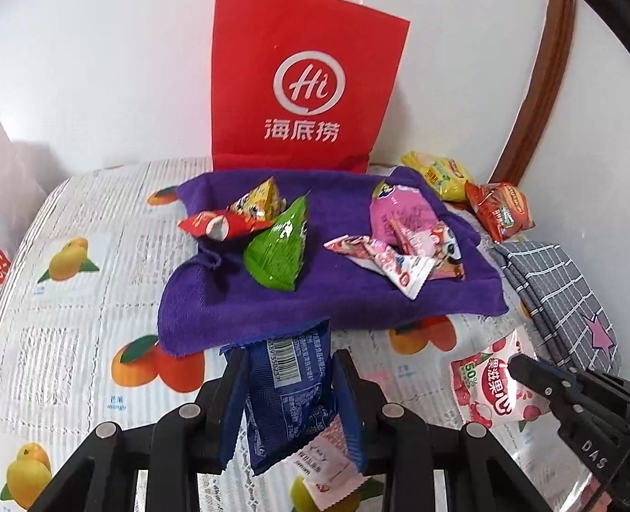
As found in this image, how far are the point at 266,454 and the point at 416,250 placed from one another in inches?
9.38

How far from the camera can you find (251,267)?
0.26 metres

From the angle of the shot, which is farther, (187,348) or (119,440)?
(187,348)

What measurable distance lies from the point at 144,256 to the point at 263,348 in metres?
0.22

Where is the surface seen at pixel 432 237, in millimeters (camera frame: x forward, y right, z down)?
(278, 122, -21)

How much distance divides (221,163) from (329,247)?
18.0 centimetres

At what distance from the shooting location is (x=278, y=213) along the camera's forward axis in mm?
289

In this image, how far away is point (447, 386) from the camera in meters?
0.23

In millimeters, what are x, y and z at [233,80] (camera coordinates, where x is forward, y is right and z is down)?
(267, -86, -201)

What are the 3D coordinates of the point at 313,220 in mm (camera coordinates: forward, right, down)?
(343, -1, -43)

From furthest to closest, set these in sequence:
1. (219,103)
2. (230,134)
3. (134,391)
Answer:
(230,134)
(219,103)
(134,391)

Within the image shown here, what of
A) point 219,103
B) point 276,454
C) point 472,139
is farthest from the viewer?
point 472,139

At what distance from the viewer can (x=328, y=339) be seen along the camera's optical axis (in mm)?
119

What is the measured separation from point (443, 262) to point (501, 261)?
16.3 cm

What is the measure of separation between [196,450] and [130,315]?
0.661 feet

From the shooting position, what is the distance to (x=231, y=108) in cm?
29.2

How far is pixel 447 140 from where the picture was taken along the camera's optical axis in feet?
1.77

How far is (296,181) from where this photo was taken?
1.190 ft

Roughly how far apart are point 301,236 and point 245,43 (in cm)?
22.2

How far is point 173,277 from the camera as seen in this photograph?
207mm

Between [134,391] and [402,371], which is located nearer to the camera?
[134,391]

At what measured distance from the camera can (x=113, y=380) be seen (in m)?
0.17

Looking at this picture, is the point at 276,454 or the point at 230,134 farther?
the point at 230,134
